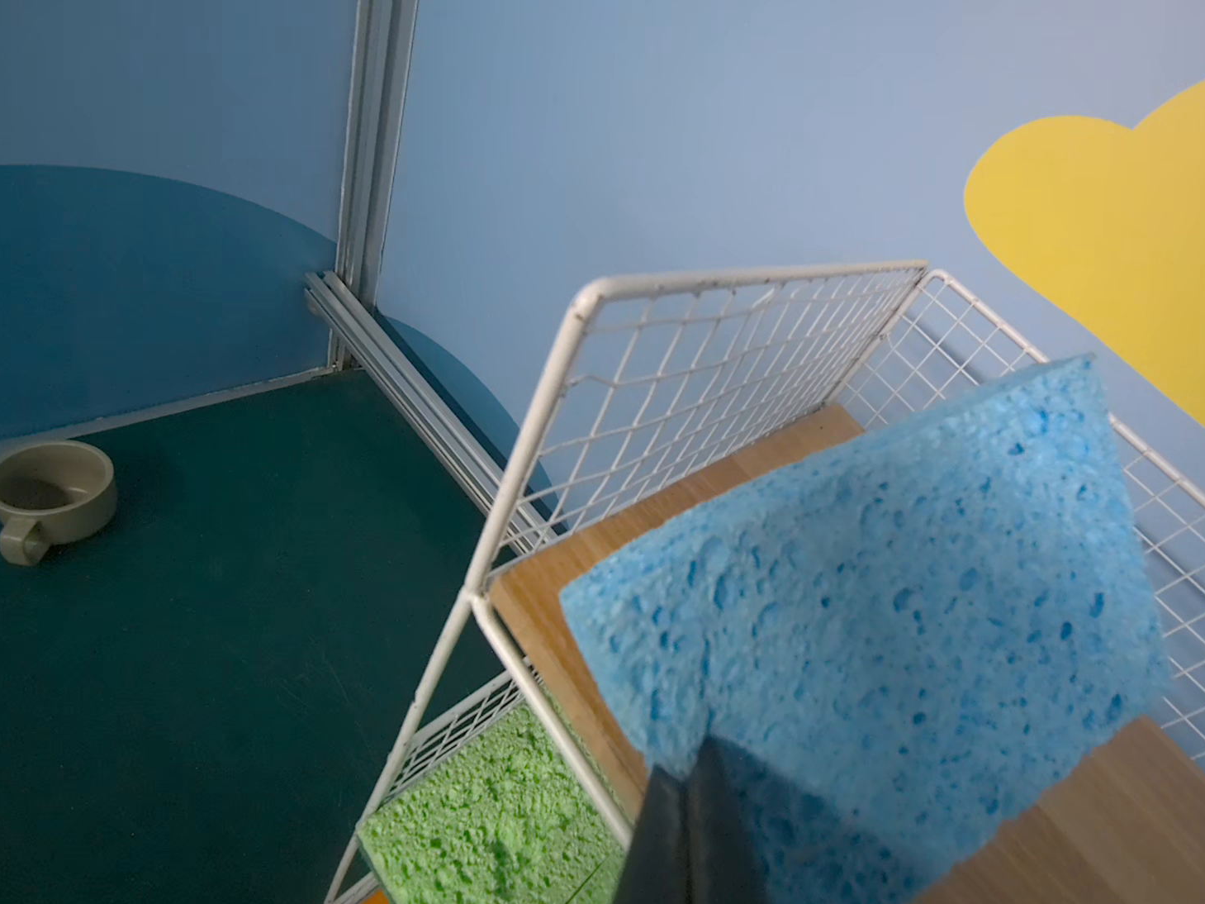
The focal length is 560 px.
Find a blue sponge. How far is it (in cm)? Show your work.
Pixel: (894, 614)
Endpoints: (798, 463), (1036, 798)
Size in the image = sqrt((1036 - 798)**2 + (798 - 463)**2) = 411 px
Real size ~ 7.4 cm
Distance from the camera = focal length * real size / size in the image = 560 * 7.4 / 411 = 10.1 cm
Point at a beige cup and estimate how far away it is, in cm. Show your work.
Pixel: (46, 483)
Endpoints: (36, 444), (66, 543)
Size in the image = sqrt((66 - 36)**2 + (543 - 444)**2) = 103 px
Real size ~ 7.9 cm
Distance from the camera = focal length * real size / size in the image = 560 * 7.9 / 103 = 43.0 cm
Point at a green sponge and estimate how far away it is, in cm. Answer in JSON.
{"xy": [492, 852], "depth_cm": 21.6}
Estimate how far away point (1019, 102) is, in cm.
27.4
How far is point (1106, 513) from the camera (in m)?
0.110
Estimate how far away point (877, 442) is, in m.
0.098
